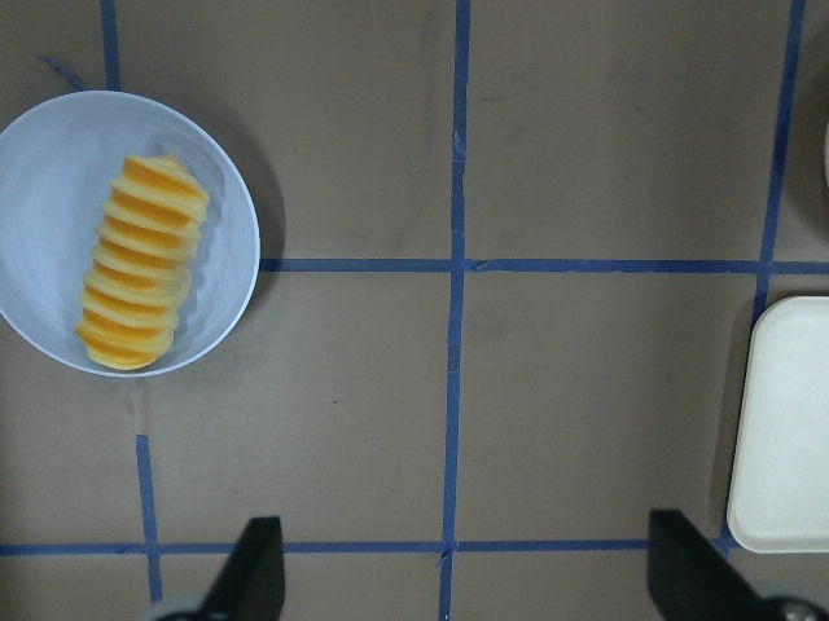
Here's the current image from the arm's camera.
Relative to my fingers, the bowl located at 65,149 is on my left.
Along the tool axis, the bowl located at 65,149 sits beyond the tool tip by 0.280 m.
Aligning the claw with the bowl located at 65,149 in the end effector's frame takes 0.261 m left and 0.142 m up.
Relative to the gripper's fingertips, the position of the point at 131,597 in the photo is lower.
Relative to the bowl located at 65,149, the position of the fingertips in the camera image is lower.
